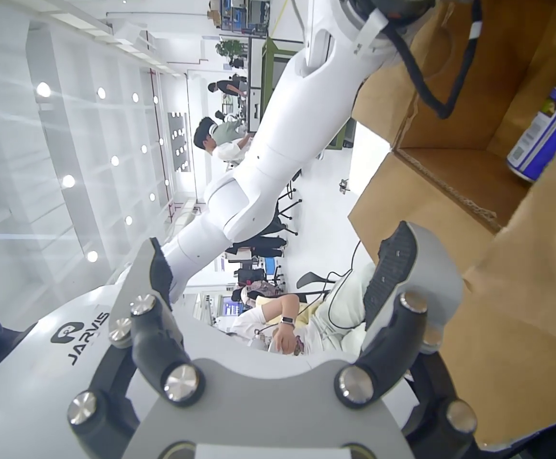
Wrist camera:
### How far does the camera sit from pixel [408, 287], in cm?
That's 7.7 cm.

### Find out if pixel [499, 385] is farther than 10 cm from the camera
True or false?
True.

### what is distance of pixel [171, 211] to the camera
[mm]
Roughly 6630 mm from the viewpoint.

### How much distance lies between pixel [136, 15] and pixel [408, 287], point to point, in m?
My estimate is 7.250 m.

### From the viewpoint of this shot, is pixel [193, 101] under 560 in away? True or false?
True.

